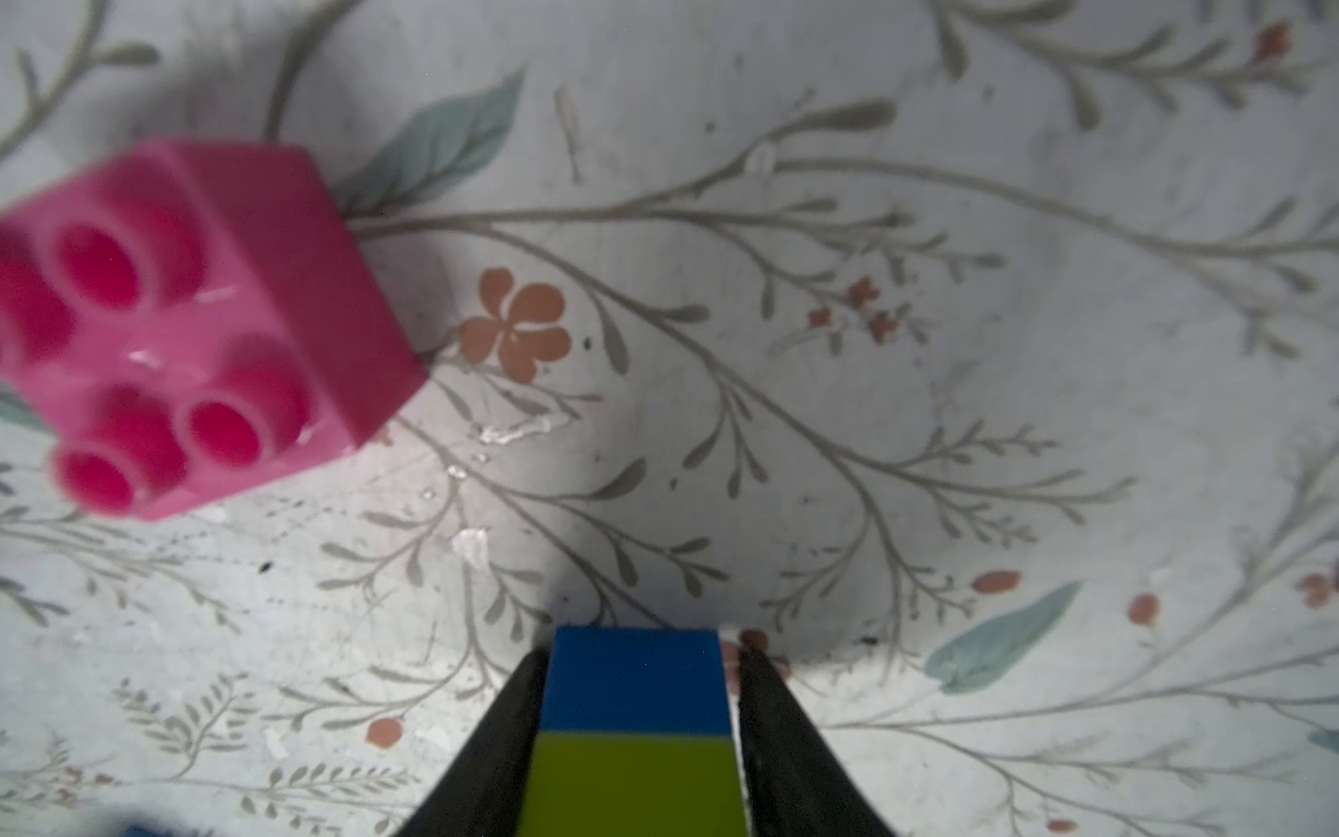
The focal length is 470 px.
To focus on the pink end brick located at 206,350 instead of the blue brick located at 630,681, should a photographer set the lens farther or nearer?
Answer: nearer
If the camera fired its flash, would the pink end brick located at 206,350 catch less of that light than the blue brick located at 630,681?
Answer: no
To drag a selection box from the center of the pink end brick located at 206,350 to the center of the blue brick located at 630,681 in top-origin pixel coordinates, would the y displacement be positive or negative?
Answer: positive
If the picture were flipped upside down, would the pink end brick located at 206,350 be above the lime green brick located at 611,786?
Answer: no
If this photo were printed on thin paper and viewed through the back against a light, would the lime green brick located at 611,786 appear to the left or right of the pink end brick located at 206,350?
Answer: left
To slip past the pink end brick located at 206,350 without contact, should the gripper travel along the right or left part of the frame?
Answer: right
